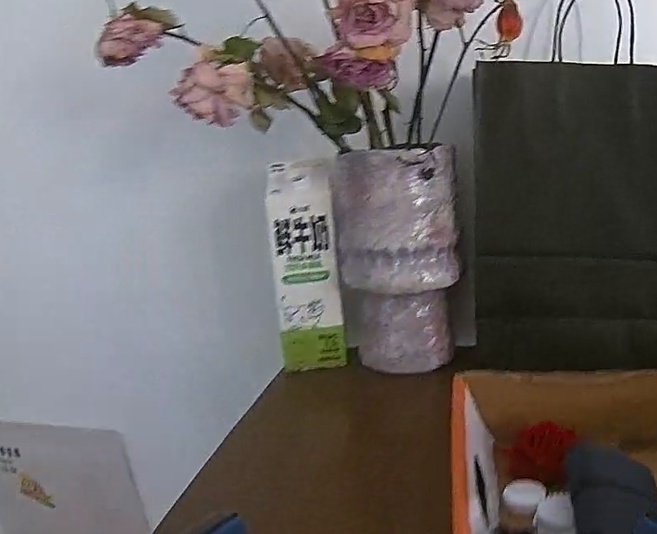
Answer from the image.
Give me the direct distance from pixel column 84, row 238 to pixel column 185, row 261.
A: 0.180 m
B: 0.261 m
A
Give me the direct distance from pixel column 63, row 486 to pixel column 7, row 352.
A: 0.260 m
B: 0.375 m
A
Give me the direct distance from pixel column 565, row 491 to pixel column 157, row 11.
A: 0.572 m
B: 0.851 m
A
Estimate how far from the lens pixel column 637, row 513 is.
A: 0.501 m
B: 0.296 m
B
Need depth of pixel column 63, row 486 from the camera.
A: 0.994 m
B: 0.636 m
A
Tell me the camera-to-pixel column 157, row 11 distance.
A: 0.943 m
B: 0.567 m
B
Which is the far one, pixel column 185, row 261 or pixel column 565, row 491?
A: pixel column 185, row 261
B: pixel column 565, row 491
A
